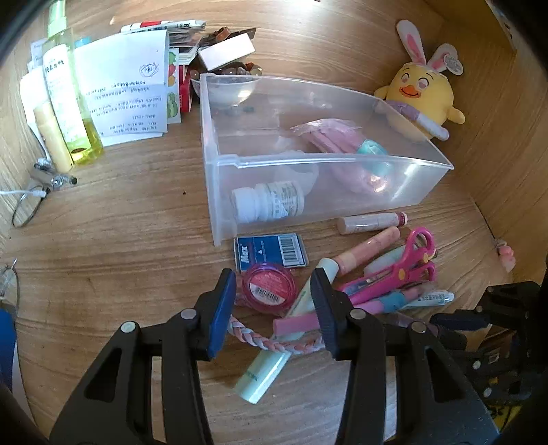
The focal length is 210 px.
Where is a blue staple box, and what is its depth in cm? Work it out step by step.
Location: (271, 252)
Endpoints: (234, 254), (305, 249)
Size in the image = sqrt((305 - 234)**2 + (254 - 249)**2) = 71 px
True size ~ 5.1 cm
Depth = focal length * true size / size in the image = 210 * 5.1 / 71 = 15.1 cm
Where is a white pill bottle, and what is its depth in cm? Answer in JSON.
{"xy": [267, 205], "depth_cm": 13.7}
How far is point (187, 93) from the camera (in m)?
0.220
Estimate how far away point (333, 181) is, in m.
0.135
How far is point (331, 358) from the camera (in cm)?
11.4
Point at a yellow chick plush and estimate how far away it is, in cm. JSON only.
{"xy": [422, 99], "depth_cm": 26.9}
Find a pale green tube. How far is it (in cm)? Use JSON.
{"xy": [274, 359], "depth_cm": 9.3}
